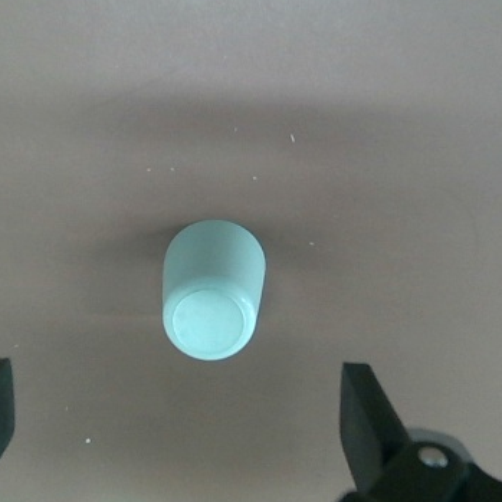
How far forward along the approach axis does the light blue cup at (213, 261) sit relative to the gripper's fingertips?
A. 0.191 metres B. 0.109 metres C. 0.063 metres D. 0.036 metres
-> A.
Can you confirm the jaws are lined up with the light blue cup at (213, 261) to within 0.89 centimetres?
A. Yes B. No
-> B.
